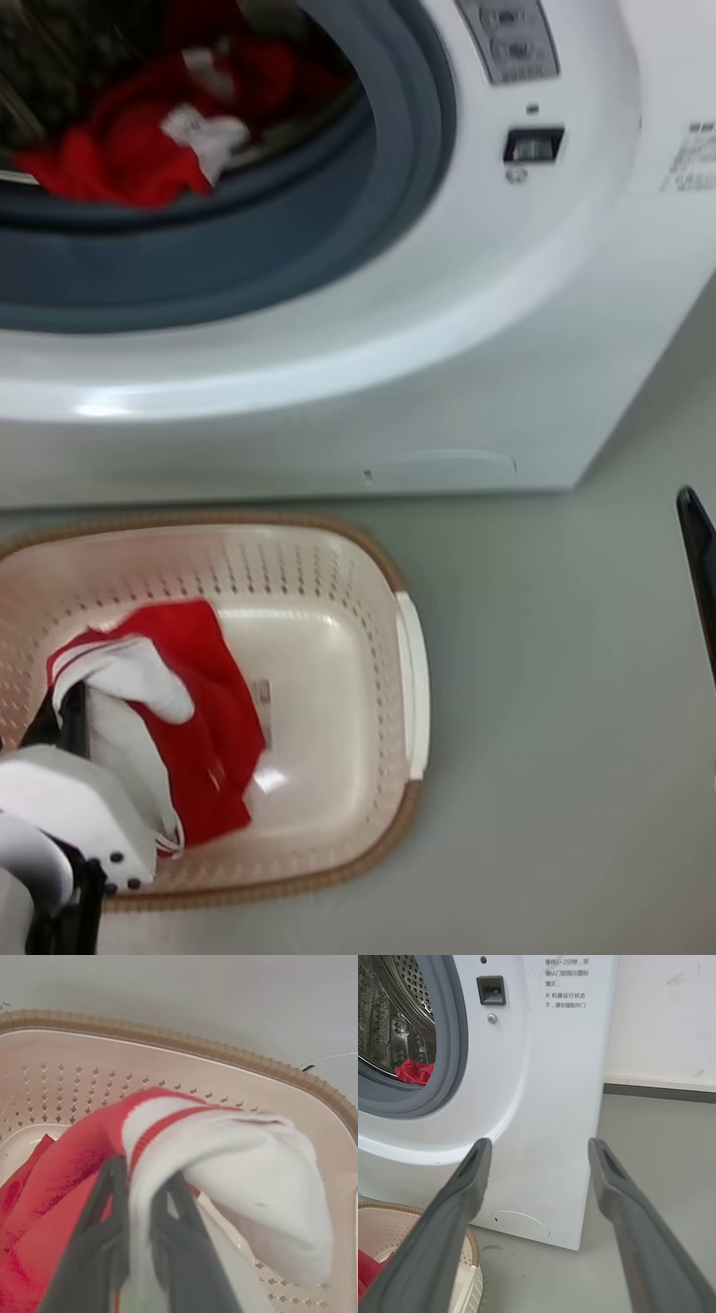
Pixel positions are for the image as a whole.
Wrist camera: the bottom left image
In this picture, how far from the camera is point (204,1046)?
29.5 centimetres
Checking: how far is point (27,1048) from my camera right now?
27.7 centimetres
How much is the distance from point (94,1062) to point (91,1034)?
2.8 centimetres
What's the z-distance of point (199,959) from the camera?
27.0 centimetres
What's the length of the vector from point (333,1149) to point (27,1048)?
23.8 centimetres
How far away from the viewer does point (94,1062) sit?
30.4 centimetres
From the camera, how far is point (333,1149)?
32.5 centimetres
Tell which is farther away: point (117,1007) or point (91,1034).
Point (117,1007)
